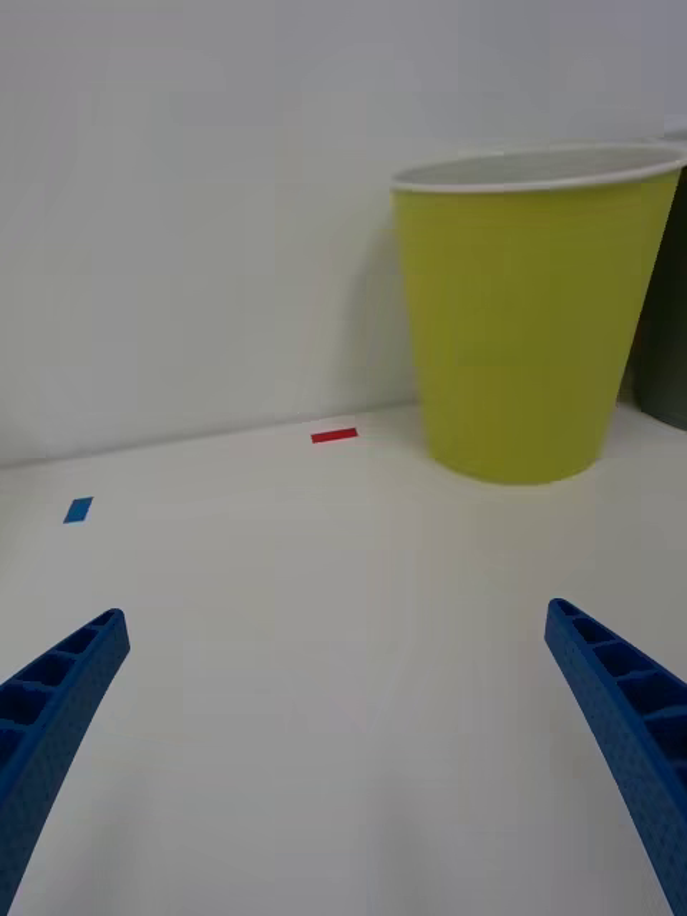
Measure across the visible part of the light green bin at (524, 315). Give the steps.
True span ≈ 28.1 cm
Edge pixels: (536, 151), (569, 475)
Span in pixels = sqrt((569 - 536)^2 + (475 - 151)^2) = 326 px
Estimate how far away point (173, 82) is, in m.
0.432
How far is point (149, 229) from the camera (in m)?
0.486
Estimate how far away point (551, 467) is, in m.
0.451
